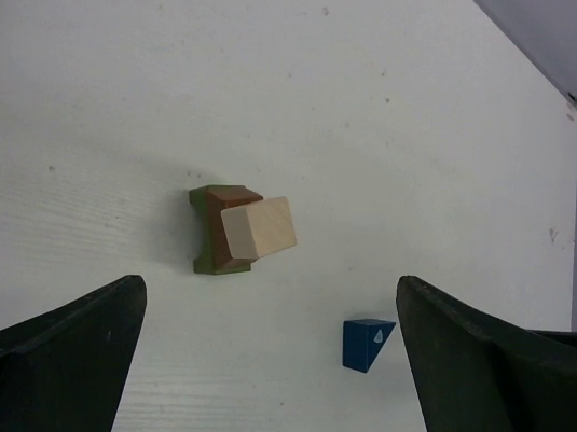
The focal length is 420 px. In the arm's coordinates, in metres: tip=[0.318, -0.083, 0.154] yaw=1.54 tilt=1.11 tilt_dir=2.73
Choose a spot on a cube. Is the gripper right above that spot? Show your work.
Cube: pixel (258, 226)
Where the gripper would land: (130, 300)
Offset right in the picture ≈ 0.043 m
Offset up in the picture ≈ 0.041 m
Picture right, in the arm's axes = (cos(yaw), sin(yaw)) = (cos(1.54), sin(1.54)) = (0.031, 1.000)
Picture up, in the arm's axes = (-sin(yaw), cos(yaw)) = (-1.000, 0.031)
Move = offset right × picture right + offset up × picture up = 0.043 × (0.031, 1.000) + 0.041 × (-1.000, 0.031) = (-0.040, 0.044) m
Goal = tip + move = (0.318, -0.083) + (-0.040, 0.044) = (0.278, -0.039) m
Length of the move = √((-0.040)² + 0.044²) = 0.059 m
Lined up (within 0.02 m)? 0.059 ≥ 0.02, so no
